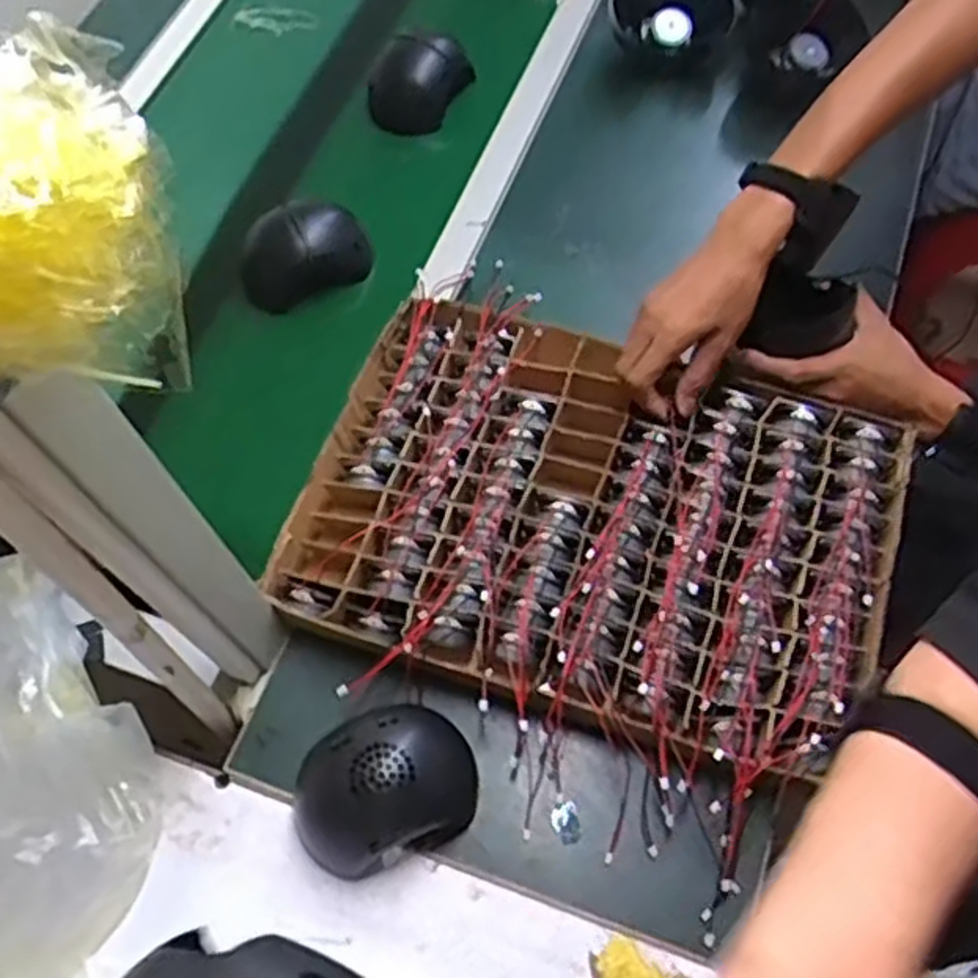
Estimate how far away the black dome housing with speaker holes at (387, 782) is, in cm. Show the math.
Edge pixels: (293, 794), (478, 794)
Physical size: about 13.0 cm
Apparent size = 478 - 293 = 185 px
Focal length: about 920 px
Depth = focal length * physical size / apparent size = 920 * 13.0 / 185 = 64.6 cm
